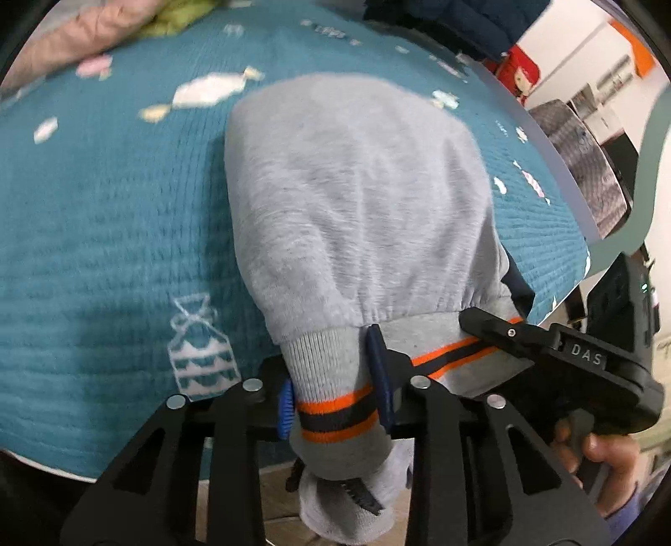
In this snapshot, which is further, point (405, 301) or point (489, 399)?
point (405, 301)

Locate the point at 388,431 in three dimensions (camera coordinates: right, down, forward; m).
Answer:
(0.016, 0.048, 0.065)

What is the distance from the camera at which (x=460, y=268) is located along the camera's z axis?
157mm

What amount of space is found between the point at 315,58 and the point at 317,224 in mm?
381

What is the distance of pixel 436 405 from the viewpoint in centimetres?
6.5

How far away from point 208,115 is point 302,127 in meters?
0.141

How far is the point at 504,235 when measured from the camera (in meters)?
0.310

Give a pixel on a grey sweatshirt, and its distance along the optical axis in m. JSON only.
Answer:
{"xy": [357, 201], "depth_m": 0.129}

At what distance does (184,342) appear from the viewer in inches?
5.33

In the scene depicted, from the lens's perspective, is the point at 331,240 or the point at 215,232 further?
the point at 215,232

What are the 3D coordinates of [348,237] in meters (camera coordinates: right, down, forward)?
(0.006, -0.016, 0.123)

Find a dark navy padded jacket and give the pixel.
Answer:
(453, 21)

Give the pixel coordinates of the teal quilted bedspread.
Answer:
(105, 234)

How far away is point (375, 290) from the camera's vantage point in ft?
0.430

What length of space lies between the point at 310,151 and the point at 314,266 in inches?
2.65

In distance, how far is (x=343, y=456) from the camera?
0.292 ft

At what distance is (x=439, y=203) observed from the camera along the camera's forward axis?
15.8 cm

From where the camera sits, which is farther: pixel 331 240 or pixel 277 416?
pixel 331 240

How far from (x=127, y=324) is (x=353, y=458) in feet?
0.500

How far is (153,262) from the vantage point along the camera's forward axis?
142 millimetres
